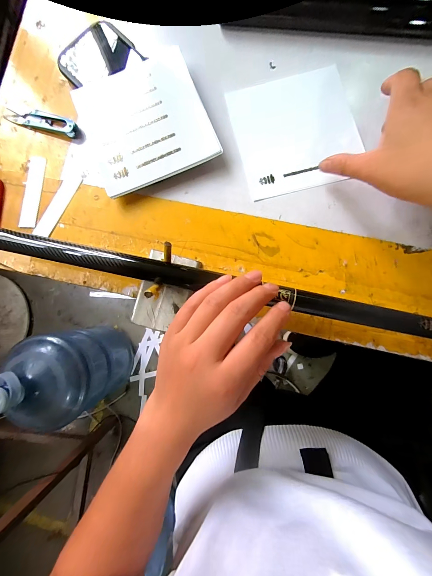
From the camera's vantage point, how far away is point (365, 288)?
25.2cm

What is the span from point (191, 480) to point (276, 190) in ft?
1.361

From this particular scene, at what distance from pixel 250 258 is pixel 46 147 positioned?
276 millimetres

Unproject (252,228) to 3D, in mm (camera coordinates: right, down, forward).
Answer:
(40, -65, 267)

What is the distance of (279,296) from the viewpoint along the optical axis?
22.1cm

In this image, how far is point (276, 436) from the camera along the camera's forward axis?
1.125ft

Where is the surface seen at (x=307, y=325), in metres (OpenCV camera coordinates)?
(0.093, 0.038, 0.253)

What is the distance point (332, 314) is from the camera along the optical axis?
0.223m

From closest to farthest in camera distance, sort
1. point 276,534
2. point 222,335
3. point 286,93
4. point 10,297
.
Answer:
point 222,335
point 276,534
point 286,93
point 10,297

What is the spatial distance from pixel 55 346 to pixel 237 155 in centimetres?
67.9

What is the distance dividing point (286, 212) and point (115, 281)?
202mm

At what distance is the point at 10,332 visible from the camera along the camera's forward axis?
0.998 metres

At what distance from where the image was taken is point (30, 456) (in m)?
1.037

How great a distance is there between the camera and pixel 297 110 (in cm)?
27.1

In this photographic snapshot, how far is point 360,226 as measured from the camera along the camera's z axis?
259mm

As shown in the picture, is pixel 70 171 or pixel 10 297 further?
pixel 10 297

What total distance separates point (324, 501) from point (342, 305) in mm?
192

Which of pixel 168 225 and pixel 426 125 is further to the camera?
pixel 168 225

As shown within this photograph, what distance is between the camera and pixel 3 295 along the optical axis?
3.218 ft

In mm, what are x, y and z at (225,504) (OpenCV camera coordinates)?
(9, 220, 250)

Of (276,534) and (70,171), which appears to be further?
(70,171)

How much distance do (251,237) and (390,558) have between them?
0.284m

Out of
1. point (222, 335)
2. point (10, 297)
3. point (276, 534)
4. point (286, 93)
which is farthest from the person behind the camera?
point (10, 297)
